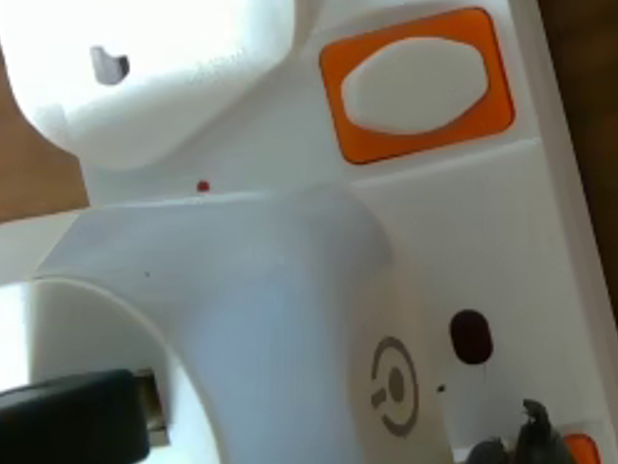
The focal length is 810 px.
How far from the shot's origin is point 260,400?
0.073m

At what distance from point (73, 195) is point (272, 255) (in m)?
0.090

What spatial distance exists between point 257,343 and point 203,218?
1.4cm

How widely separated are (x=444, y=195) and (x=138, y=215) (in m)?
0.035

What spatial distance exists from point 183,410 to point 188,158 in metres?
0.045

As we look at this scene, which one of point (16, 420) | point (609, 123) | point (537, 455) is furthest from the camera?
point (609, 123)

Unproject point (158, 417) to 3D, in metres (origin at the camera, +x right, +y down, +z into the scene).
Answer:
(-0.013, 0.016, 0.076)

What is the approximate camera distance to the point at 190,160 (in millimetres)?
111

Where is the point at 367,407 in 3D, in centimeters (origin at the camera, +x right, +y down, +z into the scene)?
(0.6, 1.6, 7.5)

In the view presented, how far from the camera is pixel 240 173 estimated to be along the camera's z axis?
0.356 feet

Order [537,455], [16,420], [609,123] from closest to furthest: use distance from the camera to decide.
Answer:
[16,420] < [537,455] < [609,123]

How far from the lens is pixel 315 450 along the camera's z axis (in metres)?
0.073

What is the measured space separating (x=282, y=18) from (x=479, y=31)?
24 millimetres

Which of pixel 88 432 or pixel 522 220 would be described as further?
pixel 522 220

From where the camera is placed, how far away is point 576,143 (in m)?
0.110

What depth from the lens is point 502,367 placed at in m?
0.097

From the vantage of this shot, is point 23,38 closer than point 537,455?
No

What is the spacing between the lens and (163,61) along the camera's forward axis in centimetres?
10.9

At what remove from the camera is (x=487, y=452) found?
0.088 meters

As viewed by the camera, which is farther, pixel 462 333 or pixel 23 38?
pixel 23 38

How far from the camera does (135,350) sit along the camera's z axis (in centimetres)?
7.6

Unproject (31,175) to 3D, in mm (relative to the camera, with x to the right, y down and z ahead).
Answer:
(-50, -11, 163)

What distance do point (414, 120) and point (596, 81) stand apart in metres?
0.030
